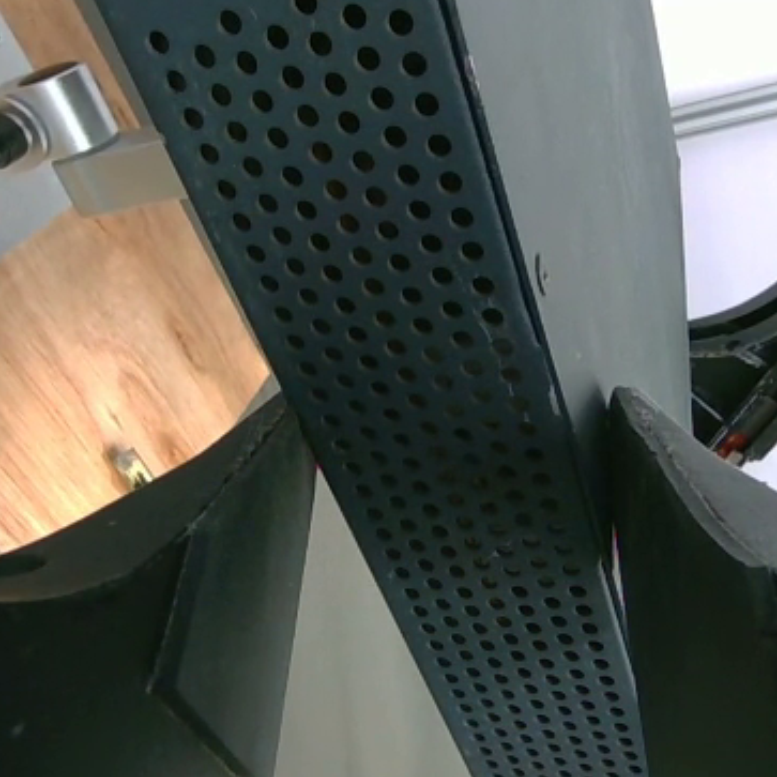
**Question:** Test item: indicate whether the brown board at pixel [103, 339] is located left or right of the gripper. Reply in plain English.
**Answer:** To grasp the brown board at pixel [103, 339], the jaws have to slide left.

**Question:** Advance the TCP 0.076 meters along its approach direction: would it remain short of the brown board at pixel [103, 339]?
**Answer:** yes

